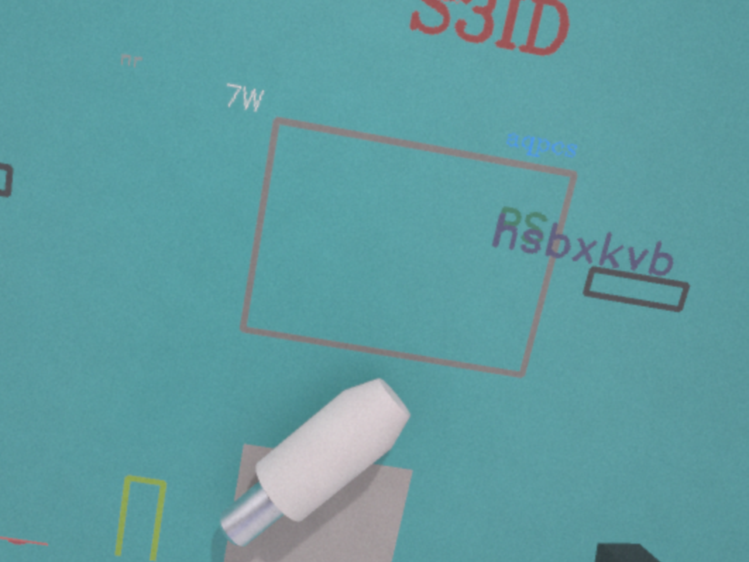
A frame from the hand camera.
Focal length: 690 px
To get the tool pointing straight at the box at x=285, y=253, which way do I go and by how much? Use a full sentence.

To point right at the box, I need to shift 0.001 m to the right and 0.045 m up.

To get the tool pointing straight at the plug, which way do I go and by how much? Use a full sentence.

To point right at the plug, I need to shift 0.007 m to the right and 0.008 m up.

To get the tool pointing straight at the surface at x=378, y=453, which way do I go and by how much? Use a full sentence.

To point right at the surface at x=378, y=453, I need to shift 0.019 m to the right and 0.008 m up.

